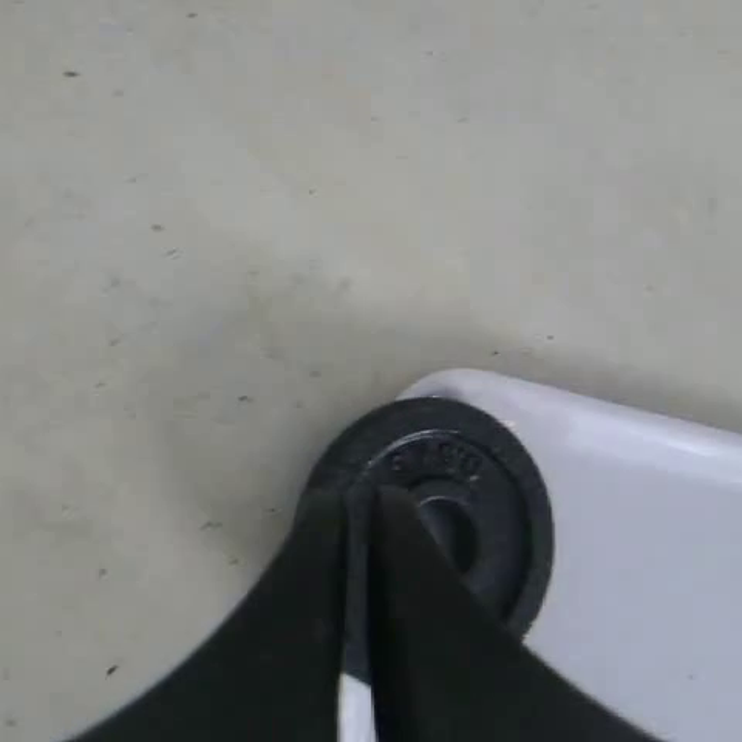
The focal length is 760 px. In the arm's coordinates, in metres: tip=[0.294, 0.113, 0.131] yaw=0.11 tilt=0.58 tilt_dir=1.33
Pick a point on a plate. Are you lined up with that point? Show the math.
Plate: pixel (495, 481)
Going straight down, the gripper lands at: (262, 507)
Error right in the image ~ 0.076 m
Error up in the image ~ 0.010 m
Image right, in the arm's axes = (cos(yaw), sin(yaw)) = (cos(0.11), sin(0.11)) = (0.994, 0.110)
Image up, in the arm's axes = (-sin(yaw), cos(yaw)) = (-0.110, 0.994)
Move = error right * image right + error up * image up = 0.076 * (0.994, 0.110) + 0.010 * (-0.110, 0.994) = (0.074, 0.018) m
Target = tip + move = (0.294, 0.113) + (0.074, 0.018) = (0.368, 0.131) m
Distance to move = sqrt(0.074**2 + 0.018**2) = 0.076 m
Lined up (within 0.02 m)? 0.076 >= 0.02, so no
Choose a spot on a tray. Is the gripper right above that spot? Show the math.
Tray: pixel (680, 574)
Going straight down, the gripper lands at: (262, 507)
Error right in the image ~ 0.158 m
Error up in the image ~ -0.023 m
Image right, in the arm's axes = (cos(yaw), sin(yaw)) = (cos(0.11), sin(0.11)) = (0.994, 0.110)
Image up, in the arm's axes = (-sin(yaw), cos(yaw)) = (-0.110, 0.994)
Move = error right * image right + error up * image up = 0.158 * (0.994, 0.110) + (-0.023) * (-0.110, 0.994) = (0.160, -0.005) m
Target = tip + move = (0.294, 0.113) + (0.160, -0.005) = (0.454, 0.108) m
Distance to move = sqrt(0.160**2 + (-0.005)**2) = 0.160 m
Lined up (within 0.02 m)? 0.160 >= 0.02, so no
